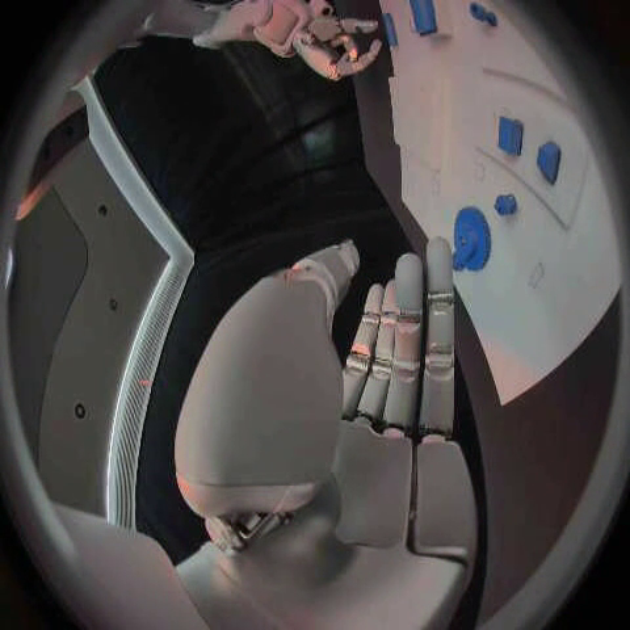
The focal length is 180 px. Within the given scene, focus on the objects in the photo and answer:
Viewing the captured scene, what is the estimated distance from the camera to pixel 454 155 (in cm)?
14.8

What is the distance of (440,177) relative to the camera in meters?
0.201
